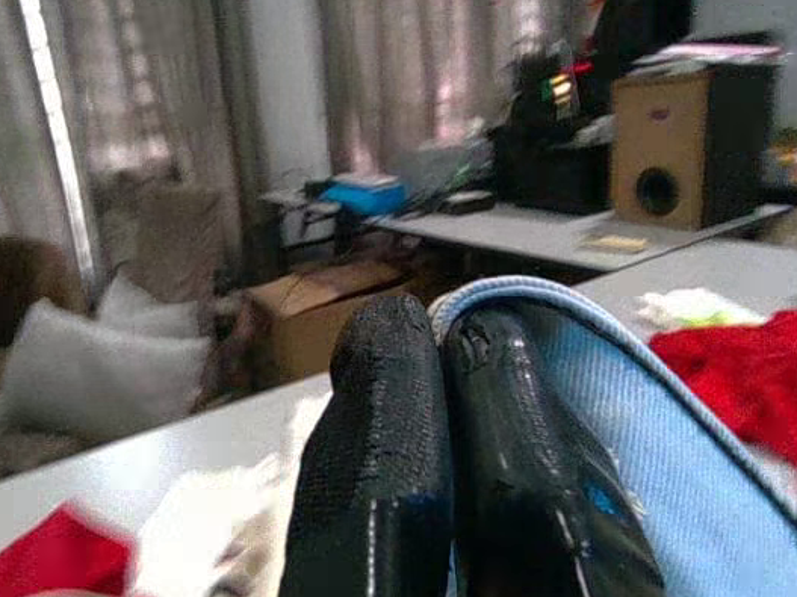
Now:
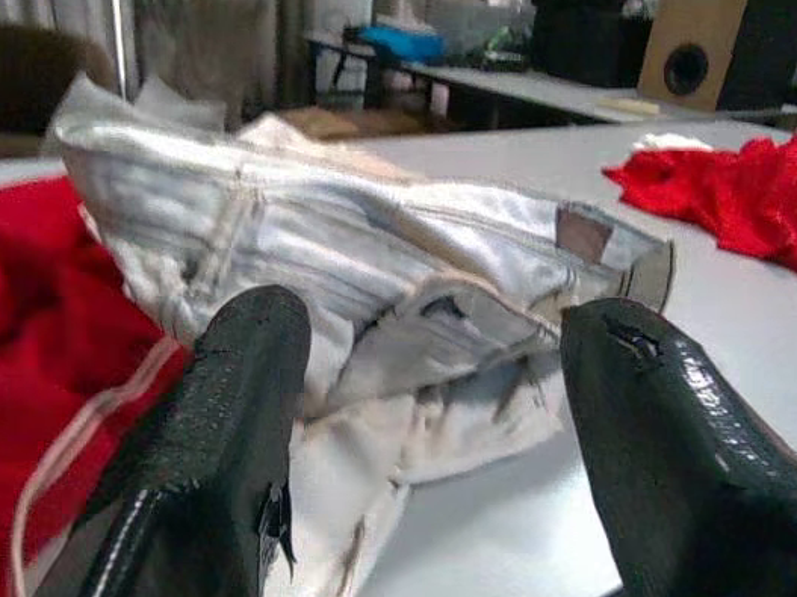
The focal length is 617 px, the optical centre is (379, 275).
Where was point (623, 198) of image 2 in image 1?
hidden
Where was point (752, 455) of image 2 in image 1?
on the gripper
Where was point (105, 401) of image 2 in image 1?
out of view
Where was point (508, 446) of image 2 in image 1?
out of view
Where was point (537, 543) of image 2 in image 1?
out of view
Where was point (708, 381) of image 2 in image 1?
on the gripper
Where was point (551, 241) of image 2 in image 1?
out of view
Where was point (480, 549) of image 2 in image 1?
out of view
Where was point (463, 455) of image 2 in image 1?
out of view
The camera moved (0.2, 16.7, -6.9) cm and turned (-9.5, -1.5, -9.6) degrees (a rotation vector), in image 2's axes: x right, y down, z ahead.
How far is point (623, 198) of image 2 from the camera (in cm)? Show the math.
Match in image 1: hidden, so can't triangulate
Depth by eye ≈ 73.0 cm
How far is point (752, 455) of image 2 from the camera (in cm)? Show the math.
Match in image 1: it moves with the camera, so can't triangulate
Depth by eye ≈ 6.2 cm
